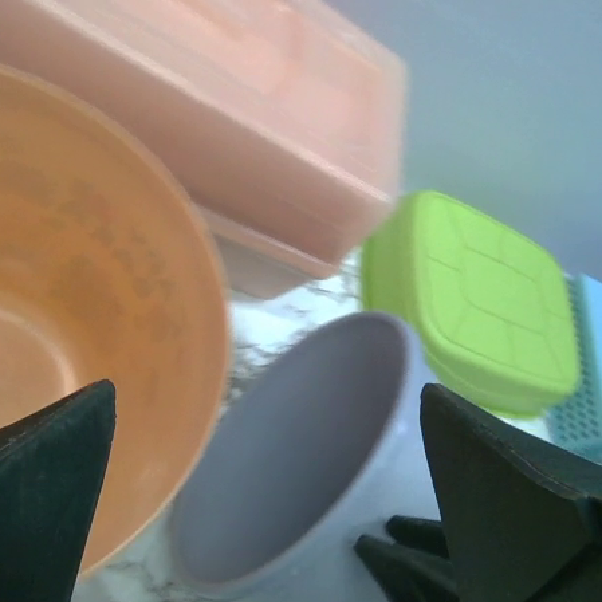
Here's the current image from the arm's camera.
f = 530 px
How far to the side of the end effector does the large container near (266, 101) lie, in m?
=> left: 0.011
Approach-axis distance from fingertips to the orange bucket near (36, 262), please. Measure in m. Just the number.
=> 0.196
Which side of the fingers is the orange bucket on, and how far over, in m?
=> left: 0.174
